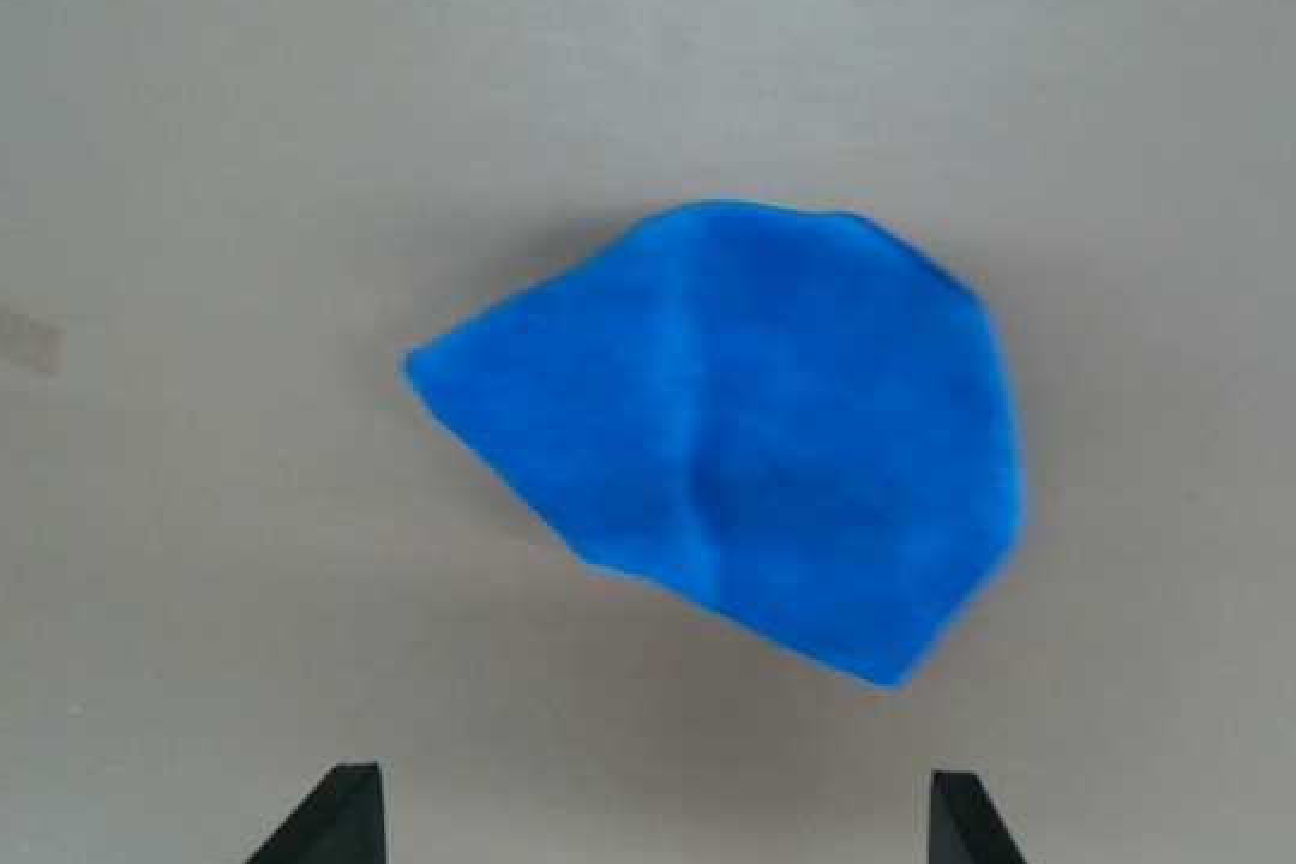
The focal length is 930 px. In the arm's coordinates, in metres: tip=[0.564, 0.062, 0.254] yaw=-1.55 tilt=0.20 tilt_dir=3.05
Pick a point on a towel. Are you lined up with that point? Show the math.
Towel: pixel (745, 440)
Where the gripper would land: (707, 411)
Offset right in the image ≈ 0.017 m
Offset up in the image ≈ -0.014 m
Image right, in the arm's axes = (cos(yaw), sin(yaw)) = (cos(-1.55), sin(-1.55)) = (0.021, -1.000)
Image up, in the arm's axes = (-sin(yaw), cos(yaw)) = (1.000, 0.021)
Move = offset right * image right + offset up * image up = 0.017 * (0.021, -1.000) + (-0.014) * (1.000, 0.021) = (-0.014, -0.017) m
Target = tip + move = (0.564, 0.062) + (-0.014, -0.017) = (0.550, 0.045) m
Distance to move = sqrt((-0.014)^2 + (-0.017)^2) = 0.022 m
Lined up (within 0.02 m)? 0.022 >= 0.02, so no
